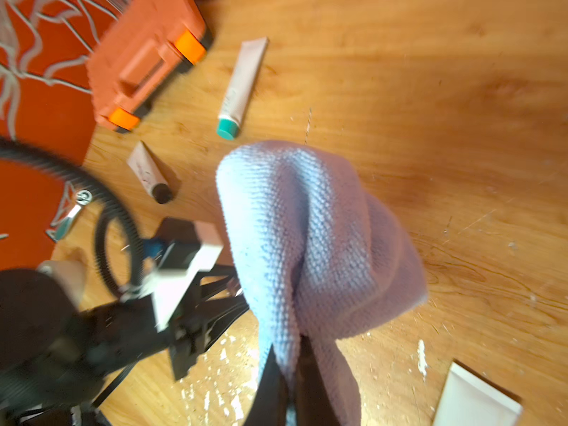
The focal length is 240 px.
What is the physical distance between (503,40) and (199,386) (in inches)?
20.60

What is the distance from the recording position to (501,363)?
20.1 centimetres

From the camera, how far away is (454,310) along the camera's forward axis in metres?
0.22

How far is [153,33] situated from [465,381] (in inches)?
24.46

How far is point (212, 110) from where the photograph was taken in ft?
1.34

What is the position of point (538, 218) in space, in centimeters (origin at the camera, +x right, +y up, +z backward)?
(22.6, -0.4, -20.4)

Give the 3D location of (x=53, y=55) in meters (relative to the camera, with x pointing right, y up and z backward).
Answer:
(-0.492, 0.313, -0.516)

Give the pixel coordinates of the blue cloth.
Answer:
(311, 236)

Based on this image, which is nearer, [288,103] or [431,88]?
[431,88]

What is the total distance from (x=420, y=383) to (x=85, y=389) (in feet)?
0.93

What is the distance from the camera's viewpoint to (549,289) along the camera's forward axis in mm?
194

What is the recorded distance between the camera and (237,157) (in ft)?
0.30

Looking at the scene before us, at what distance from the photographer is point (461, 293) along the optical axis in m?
0.22

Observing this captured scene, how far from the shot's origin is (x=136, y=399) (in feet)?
1.24

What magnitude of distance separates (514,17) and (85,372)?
497 mm

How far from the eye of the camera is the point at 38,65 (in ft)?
1.65

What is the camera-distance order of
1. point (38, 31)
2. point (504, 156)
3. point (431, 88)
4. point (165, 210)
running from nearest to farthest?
point (504, 156) < point (431, 88) < point (165, 210) < point (38, 31)

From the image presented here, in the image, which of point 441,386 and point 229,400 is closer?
point 441,386
